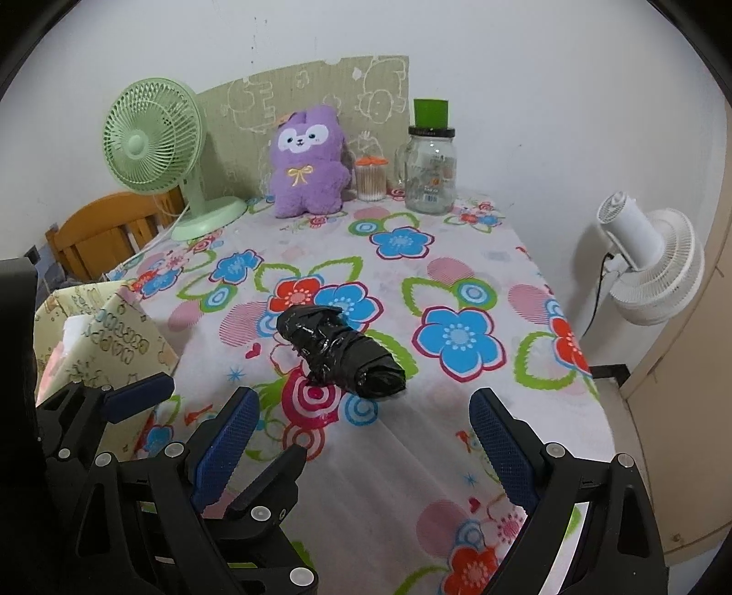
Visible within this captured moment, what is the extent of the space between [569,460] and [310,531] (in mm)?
142

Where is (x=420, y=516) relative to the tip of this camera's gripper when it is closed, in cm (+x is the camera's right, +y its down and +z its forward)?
(3.2, 8.1, 0.1)

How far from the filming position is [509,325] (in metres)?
0.237

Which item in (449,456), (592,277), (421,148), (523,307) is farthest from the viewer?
(592,277)

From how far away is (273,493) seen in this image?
0.089 metres

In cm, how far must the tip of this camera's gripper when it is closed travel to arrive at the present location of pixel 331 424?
6.9

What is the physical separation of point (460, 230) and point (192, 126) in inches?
17.42

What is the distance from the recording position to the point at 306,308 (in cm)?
22.0

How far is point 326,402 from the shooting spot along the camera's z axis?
195 mm

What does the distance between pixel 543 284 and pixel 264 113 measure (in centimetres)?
58.0

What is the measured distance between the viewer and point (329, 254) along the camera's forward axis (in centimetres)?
34.7

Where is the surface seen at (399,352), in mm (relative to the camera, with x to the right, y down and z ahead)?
(29, 31, 225)

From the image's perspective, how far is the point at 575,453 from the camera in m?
0.140

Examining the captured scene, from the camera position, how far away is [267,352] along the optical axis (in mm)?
232

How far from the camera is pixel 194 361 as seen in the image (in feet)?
0.746

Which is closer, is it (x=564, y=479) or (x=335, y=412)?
(x=564, y=479)

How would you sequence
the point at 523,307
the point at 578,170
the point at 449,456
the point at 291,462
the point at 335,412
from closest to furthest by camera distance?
the point at 291,462 < the point at 449,456 < the point at 335,412 < the point at 523,307 < the point at 578,170

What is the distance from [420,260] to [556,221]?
45.8cm

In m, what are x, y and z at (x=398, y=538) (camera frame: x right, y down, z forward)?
(0.020, 0.127, 0.122)

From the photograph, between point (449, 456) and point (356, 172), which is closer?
point (449, 456)

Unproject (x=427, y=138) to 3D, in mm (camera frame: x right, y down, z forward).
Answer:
(93, -254, 345)

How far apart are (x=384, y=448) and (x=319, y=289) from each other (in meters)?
0.181

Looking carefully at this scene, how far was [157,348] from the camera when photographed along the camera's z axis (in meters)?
0.197

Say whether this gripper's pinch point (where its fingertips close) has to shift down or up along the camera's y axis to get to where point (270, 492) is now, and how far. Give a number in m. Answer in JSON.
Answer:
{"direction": "down", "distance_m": 0.033}

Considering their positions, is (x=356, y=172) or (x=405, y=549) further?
(x=356, y=172)

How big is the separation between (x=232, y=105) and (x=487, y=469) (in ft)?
2.300

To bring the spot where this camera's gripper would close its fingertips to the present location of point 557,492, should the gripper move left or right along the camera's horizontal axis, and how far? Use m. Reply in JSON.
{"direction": "right", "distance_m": 0.051}
